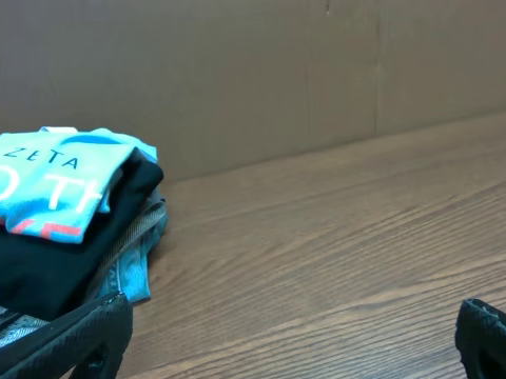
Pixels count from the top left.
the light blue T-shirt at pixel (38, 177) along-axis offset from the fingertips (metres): 0.192
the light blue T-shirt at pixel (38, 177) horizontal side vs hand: left
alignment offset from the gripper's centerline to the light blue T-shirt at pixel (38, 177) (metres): left: 0.219 and down: 0.045
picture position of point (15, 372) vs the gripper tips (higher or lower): lower
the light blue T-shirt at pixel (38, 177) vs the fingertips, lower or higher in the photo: higher
